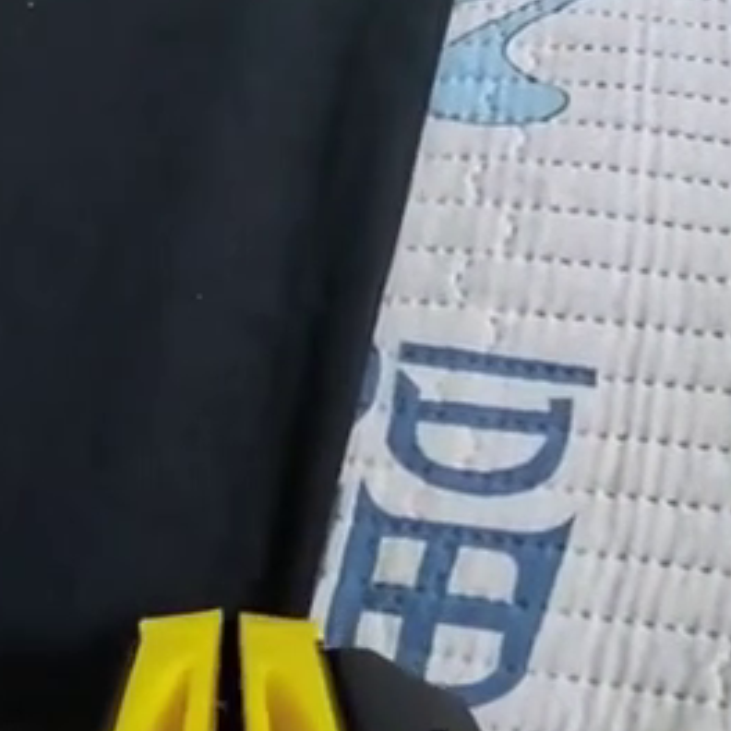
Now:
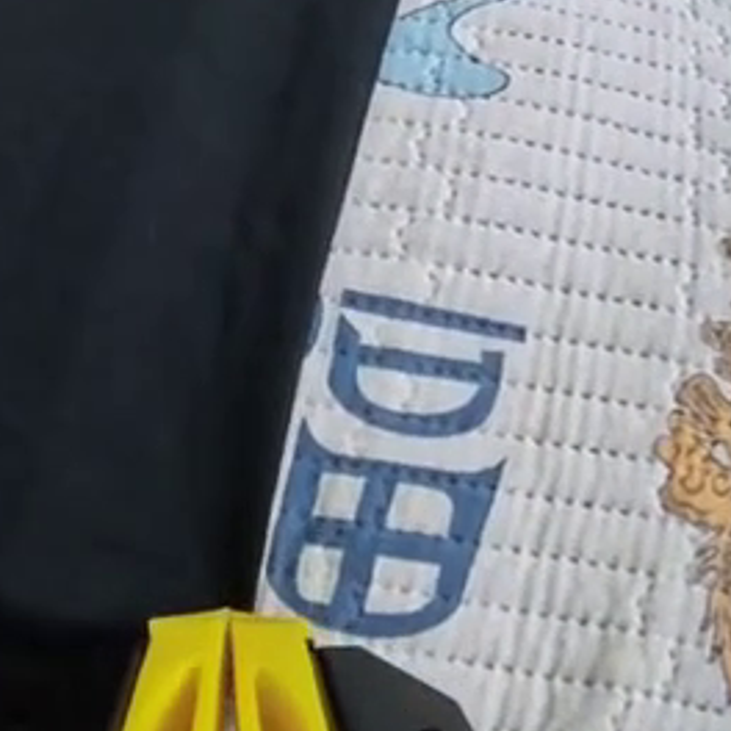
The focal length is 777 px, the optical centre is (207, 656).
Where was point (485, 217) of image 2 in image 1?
[549, 252]
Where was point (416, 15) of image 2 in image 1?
[468, 38]
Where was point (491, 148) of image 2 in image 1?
[553, 175]
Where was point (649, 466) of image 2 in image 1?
out of view
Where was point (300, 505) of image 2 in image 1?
[359, 571]
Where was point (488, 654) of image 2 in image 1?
[555, 728]
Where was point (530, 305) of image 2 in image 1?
[600, 345]
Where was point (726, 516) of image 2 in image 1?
out of view
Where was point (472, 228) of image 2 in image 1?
[535, 265]
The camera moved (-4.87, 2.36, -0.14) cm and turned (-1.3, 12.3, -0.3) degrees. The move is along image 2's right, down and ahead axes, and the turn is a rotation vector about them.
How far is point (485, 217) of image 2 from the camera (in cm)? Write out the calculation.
Same point in image 1: (549, 252)
Lens distortion: too large to triangulate
Depth ≈ 33.5 cm
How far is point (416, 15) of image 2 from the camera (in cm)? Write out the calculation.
Same point in image 1: (468, 38)
Lens distortion: too large to triangulate
Depth ≈ 34.1 cm
